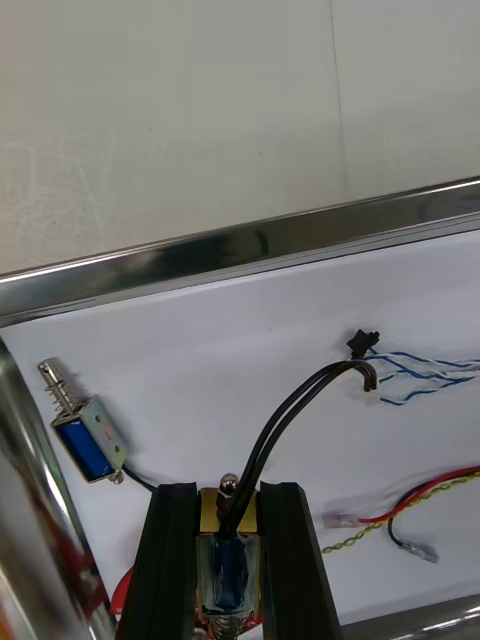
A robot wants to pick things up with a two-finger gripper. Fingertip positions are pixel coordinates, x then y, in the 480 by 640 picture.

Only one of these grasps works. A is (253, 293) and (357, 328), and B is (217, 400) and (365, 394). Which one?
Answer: B

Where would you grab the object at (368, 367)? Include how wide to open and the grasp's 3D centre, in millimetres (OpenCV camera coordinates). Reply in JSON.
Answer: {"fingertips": [[219, 397], [362, 399]], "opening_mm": 60, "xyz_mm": [25, 36, 158]}

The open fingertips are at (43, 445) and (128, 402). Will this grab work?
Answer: Yes

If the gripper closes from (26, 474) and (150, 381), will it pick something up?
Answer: No

